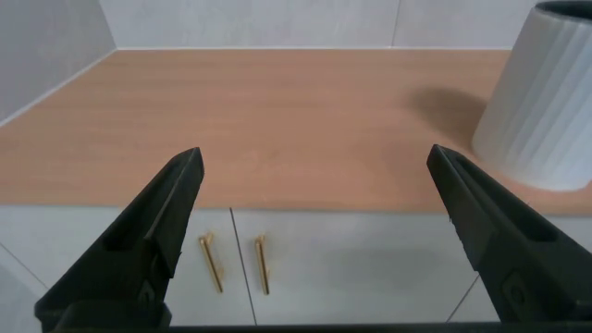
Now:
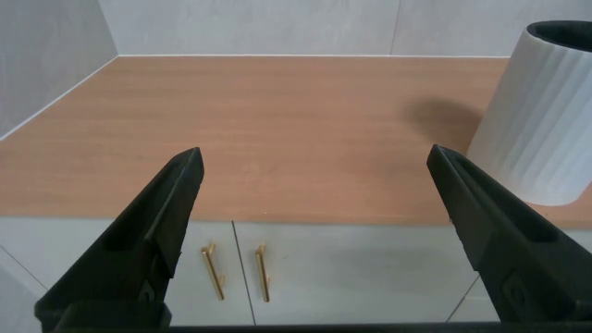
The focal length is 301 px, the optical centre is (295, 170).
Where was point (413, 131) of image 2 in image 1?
[416, 120]
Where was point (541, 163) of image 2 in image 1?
[550, 147]
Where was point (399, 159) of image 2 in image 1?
[402, 147]
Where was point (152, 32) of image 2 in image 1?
[150, 25]
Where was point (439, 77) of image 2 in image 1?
[442, 68]
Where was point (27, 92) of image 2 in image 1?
[23, 83]
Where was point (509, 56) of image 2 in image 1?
[512, 48]
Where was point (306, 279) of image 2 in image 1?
[307, 271]
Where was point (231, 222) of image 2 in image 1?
[229, 209]
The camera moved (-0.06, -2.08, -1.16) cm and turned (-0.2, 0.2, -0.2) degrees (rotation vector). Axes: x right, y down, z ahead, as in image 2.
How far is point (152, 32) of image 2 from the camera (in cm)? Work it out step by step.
In image 1: (150, 25)
Lens distortion: small
With the camera's turn undone = (150, 25) rotated by (0.2, -0.2, 0.2) degrees = (149, 23)
Parallax in y = 23 − 32 = -9 px, too small to triangulate
Depth by eye ≈ 82.2 cm
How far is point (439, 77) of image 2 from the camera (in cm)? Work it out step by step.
In image 1: (442, 68)
Lens distortion: small
With the camera's turn undone = (442, 68) rotated by (0.2, -0.2, 0.2) degrees = (441, 68)
Parallax in y = 68 − 77 = -9 px, too small to triangulate
Depth by eye ≈ 75.0 cm
